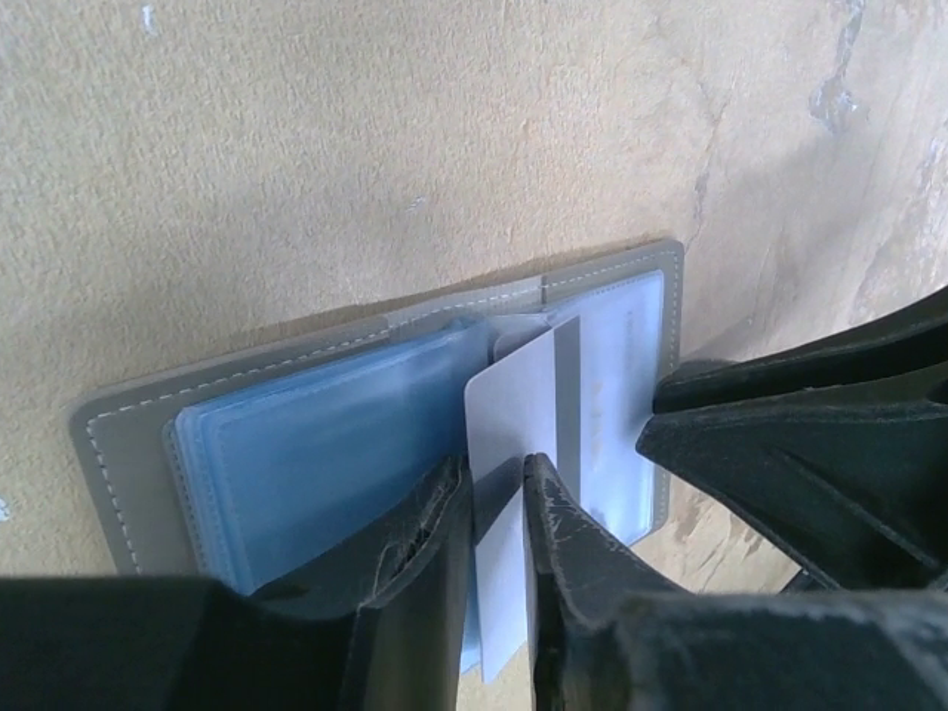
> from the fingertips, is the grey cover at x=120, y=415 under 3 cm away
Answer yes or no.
No.
